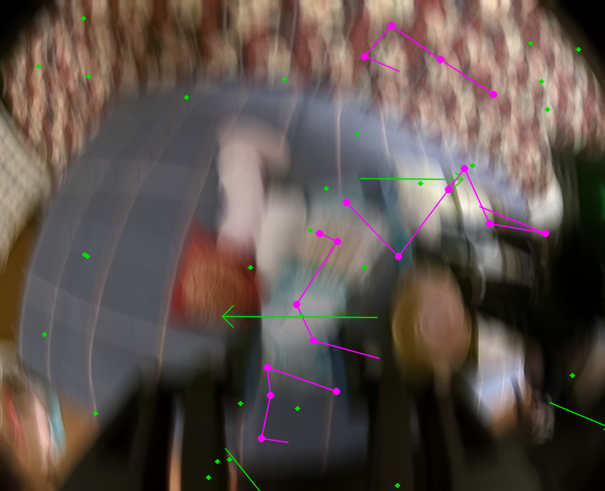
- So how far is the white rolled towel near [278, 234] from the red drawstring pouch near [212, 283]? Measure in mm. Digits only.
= 70
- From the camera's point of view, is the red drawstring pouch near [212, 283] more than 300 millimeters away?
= No.
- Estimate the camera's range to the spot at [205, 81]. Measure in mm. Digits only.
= 325
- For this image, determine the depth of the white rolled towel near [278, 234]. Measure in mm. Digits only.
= 194
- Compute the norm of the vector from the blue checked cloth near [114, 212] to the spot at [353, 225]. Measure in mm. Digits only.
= 279
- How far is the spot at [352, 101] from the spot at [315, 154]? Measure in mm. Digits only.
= 193
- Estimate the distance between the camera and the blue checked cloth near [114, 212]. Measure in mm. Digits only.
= 217
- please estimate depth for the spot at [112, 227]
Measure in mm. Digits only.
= 212
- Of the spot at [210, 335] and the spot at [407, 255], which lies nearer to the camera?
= spot at [407, 255]
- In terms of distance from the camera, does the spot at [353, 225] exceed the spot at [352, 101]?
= No.
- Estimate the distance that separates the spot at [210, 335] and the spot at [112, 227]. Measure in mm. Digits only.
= 176
